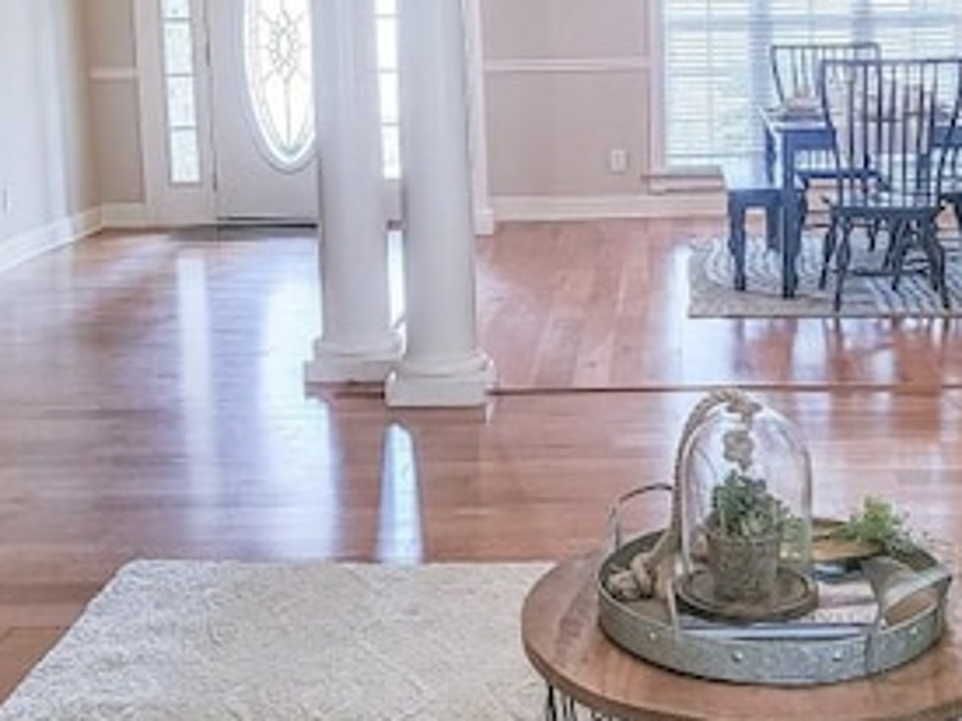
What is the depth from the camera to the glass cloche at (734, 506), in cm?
206.1
